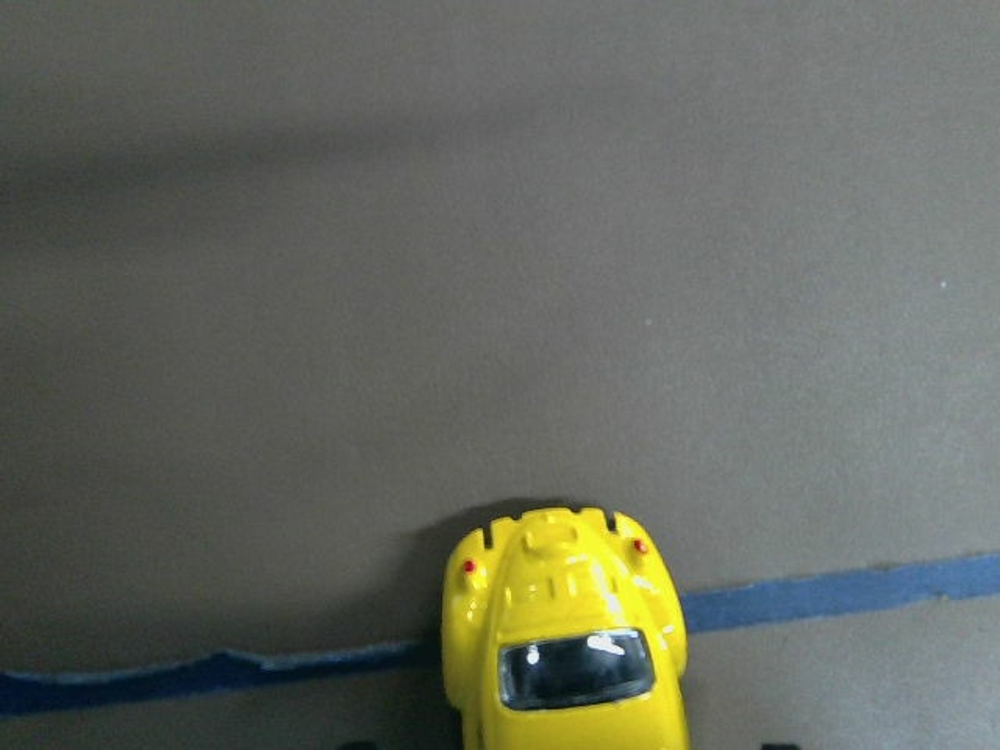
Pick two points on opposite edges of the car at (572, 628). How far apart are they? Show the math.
Real size ≈ 4.5 cm
Edge pixels: (442, 628), (685, 628)
Size in the image = 685 - 442 = 243 px
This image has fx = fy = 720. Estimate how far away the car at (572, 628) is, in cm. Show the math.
Depth = focal length · real size / size in the image = 720 · 4.5 / 243 = 13.3 cm
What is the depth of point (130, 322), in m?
0.145
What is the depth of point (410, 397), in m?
0.150
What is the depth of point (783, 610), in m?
0.158
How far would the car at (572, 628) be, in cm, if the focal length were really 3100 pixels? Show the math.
Depth = focal length · real size / size in the image = 3100 · 4.5 / 243 = 57.4 cm
